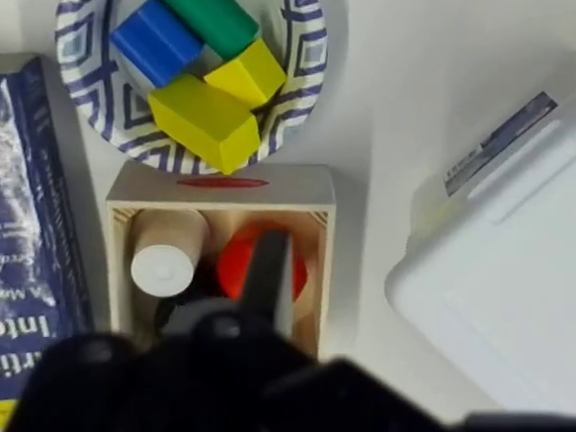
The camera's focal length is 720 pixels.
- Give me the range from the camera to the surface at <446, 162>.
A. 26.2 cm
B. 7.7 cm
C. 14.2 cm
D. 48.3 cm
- D
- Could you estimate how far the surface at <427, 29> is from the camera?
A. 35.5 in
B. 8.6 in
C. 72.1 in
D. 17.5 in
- D
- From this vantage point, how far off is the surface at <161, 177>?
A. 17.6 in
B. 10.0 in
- A
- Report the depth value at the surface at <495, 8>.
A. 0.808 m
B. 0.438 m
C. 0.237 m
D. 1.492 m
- B
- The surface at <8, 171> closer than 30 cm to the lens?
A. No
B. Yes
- A
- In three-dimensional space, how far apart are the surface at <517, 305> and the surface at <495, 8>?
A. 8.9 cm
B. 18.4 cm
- B
